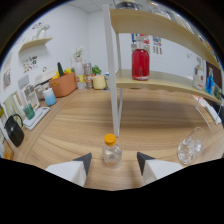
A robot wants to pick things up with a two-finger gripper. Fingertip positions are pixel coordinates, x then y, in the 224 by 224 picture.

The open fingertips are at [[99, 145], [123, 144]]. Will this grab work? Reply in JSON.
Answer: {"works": true}

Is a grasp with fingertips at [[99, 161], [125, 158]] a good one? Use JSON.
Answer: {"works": false, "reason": "slips"}

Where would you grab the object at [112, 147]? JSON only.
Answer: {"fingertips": [[99, 152], [124, 149]]}

